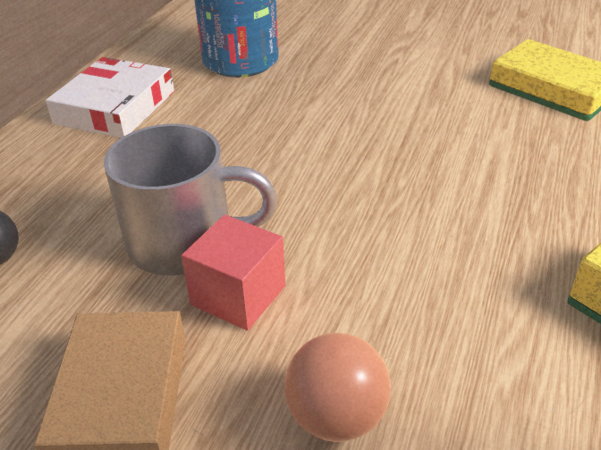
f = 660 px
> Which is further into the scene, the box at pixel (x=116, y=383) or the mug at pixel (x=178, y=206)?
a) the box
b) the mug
b) the mug
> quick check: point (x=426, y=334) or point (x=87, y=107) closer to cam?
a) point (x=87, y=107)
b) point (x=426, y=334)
b) point (x=426, y=334)
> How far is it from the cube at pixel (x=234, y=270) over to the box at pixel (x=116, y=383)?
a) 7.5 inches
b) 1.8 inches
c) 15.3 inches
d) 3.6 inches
d) 3.6 inches
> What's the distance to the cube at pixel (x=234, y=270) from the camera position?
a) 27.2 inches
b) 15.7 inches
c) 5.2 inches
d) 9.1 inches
b) 15.7 inches
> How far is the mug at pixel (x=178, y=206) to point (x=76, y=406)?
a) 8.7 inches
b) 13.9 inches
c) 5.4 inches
c) 5.4 inches
